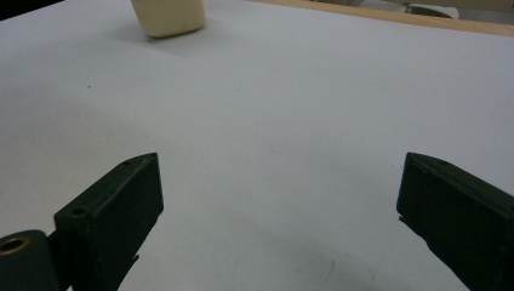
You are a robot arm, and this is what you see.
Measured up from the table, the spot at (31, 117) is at 0 centimetres.
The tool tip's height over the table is 5 centimetres.
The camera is 14 centimetres above the table.
